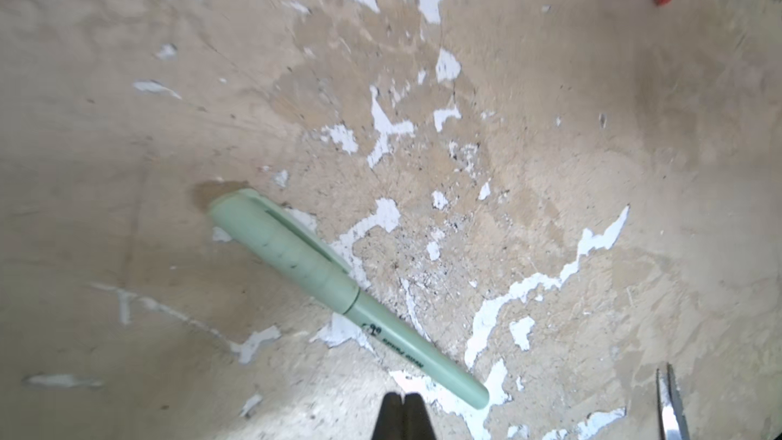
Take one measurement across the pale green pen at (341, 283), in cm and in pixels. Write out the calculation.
Actual size ≈ 14.5 cm
Opposite edges: (201, 183), (484, 385)
Size in pixels = √((484 − 201)² + (385 − 183)²) = 348 px
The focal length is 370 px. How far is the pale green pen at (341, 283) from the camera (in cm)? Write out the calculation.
Distance from the camera = focal length × actual size / size in pixels = 370 × 14.5 / 348 = 15.4 cm
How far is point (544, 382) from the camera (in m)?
0.19
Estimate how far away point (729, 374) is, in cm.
26.8
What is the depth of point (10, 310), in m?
0.10
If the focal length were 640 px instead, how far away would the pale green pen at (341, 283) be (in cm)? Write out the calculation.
Distance from the camera = focal length × actual size / size in pixels = 640 × 14.5 / 348 = 26.7 cm
